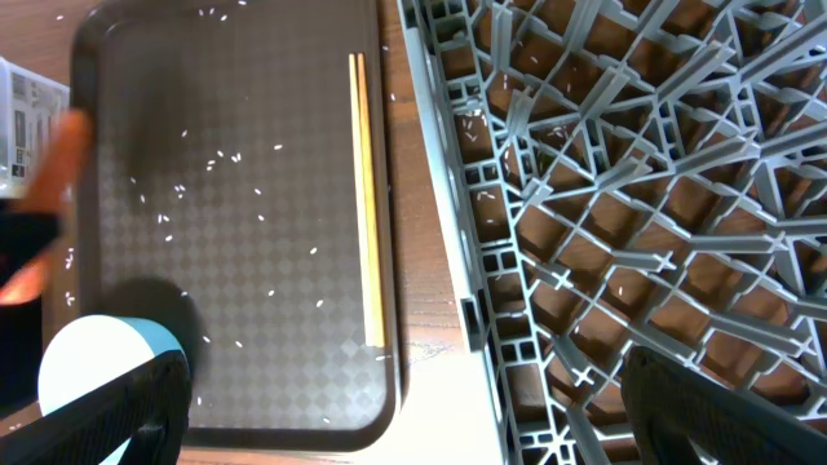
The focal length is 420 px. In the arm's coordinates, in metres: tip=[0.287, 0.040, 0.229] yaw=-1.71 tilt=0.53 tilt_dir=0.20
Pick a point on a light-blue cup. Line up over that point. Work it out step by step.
Light-blue cup: at (105, 344)
Going straight down, the gripper lands at: (458, 310)
Error right in the picture ≈ -0.288 m
Error up in the picture ≈ -0.041 m
Picture right, in the arm's axes = (cos(yaw), sin(yaw)) = (cos(-1.71), sin(-1.71)) = (-0.139, -0.990)
Picture up, in the arm's axes = (-sin(yaw), cos(yaw)) = (0.990, -0.139)
Move = error right × picture right + error up × picture up = -0.288 × (-0.139, -0.990) + (-0.041) × (0.990, -0.139) = (-0.001, 0.291) m
Target = tip + move = (0.287, 0.040) + (-0.001, 0.291) = (0.286, 0.331) m
Length of the move = √((-0.001)² + 0.291²) = 0.291 m
Already lined up (within 0.02 m)? 0.291 ≥ 0.02, so no
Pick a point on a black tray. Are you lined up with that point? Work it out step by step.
Black tray: at (234, 79)
Going straight down, the gripper lands at: (458, 310)
Error right in the picture ≈ -0.205 m
Error up in the picture ≈ 0.187 m
Picture right, in the arm's axes = (cos(yaw), sin(yaw)) = (cos(-1.71), sin(-1.71)) = (-0.139, -0.990)
Picture up, in the arm's axes = (-sin(yaw), cos(yaw)) = (0.990, -0.139)
Move = error right × picture right + error up × picture up = -0.205 × (-0.139, -0.990) + 0.187 × (0.990, -0.139) = (0.214, 0.177) m
Target = tip + move = (0.287, 0.040) + (0.214, 0.177) = (0.501, 0.217) m
Length of the move = √(0.214² + 0.177²) = 0.278 m
Lined up (within 0.02 m)? 0.278 ≥ 0.02, so no
